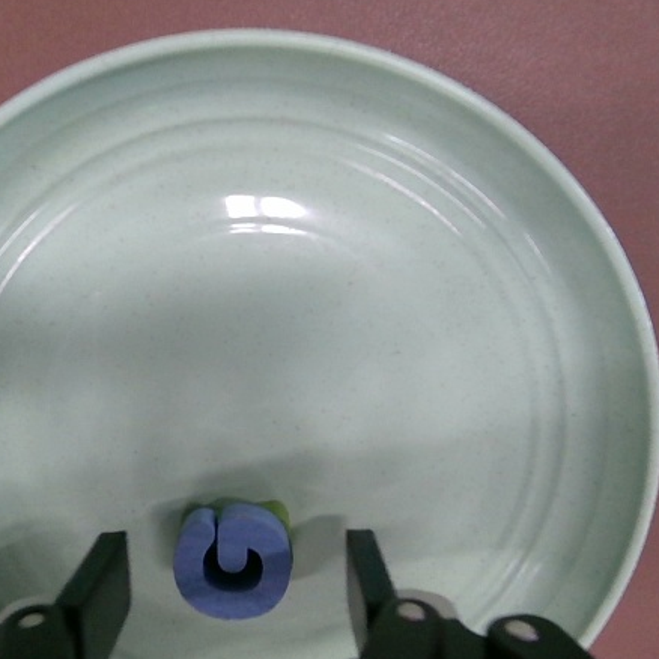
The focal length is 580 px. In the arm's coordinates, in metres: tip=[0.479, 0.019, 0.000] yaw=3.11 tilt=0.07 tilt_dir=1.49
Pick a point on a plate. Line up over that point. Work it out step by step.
Plate: at (249, 265)
Where the gripper would land: (235, 555)
Gap right in the picture ≈ 0.004 m
Gap up in the picture ≈ 0.081 m
Picture right, in the arm's axes = (cos(yaw), sin(yaw)) = (cos(3.11), sin(3.11)) = (-1.000, 0.032)
Picture up, in the arm's axes = (-sin(yaw), cos(yaw)) = (-0.032, -1.000)
Move = gap right × picture right + gap up × picture up = 0.004 × (-1.000, 0.032) + 0.081 × (-0.032, -1.000) = (-0.007, -0.081) m
Target = tip + move = (0.479, 0.019) + (-0.007, -0.081) = (0.472, -0.062) m
Distance to move = √((-0.007)² + (-0.081)²) = 0.081 m
Lined up before moving (within 0.02 m)? 0.081 ≥ 0.02, so no
